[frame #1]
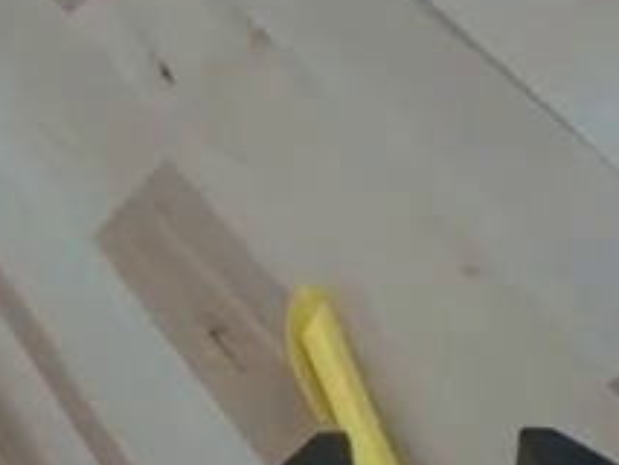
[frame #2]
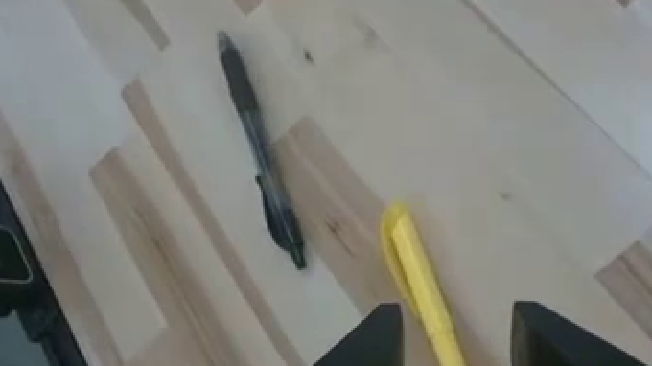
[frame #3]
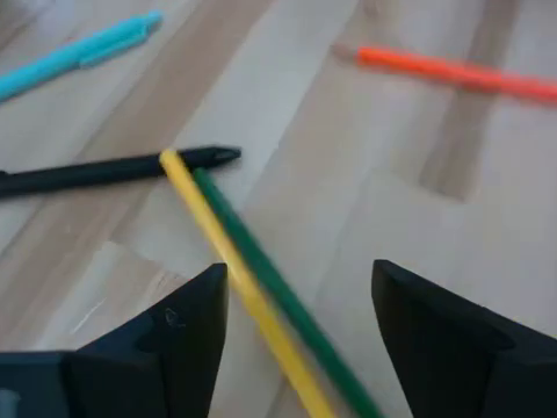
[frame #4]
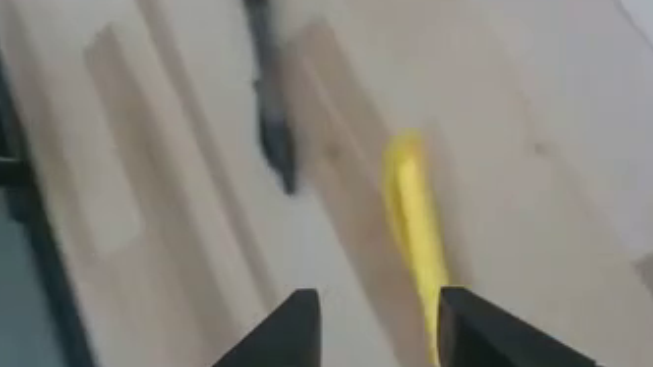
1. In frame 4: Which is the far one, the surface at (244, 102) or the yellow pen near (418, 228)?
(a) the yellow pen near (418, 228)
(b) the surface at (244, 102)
(b)
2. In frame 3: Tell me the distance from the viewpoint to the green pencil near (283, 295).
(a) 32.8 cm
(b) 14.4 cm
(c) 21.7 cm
(b)
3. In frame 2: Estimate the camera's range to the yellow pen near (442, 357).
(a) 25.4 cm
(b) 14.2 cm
(a)
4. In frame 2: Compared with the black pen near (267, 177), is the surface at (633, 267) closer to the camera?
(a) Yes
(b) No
(a)
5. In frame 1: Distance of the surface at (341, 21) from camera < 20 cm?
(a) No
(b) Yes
(a)
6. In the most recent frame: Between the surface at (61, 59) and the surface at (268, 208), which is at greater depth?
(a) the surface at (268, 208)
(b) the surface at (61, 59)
(b)
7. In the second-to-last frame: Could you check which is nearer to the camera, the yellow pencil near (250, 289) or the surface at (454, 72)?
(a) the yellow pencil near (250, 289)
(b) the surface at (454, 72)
(a)
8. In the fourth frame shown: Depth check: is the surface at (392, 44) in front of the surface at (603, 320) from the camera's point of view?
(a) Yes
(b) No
(b)
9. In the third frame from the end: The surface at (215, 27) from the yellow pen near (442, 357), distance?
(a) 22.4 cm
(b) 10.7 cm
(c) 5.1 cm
(a)
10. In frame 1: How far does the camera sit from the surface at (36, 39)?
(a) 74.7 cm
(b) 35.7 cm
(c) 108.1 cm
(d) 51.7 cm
(b)
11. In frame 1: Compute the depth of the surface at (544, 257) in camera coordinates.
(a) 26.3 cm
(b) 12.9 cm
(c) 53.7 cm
(a)
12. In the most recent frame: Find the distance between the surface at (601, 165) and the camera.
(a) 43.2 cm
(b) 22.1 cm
(b)
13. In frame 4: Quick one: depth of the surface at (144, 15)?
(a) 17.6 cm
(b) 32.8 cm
(b)
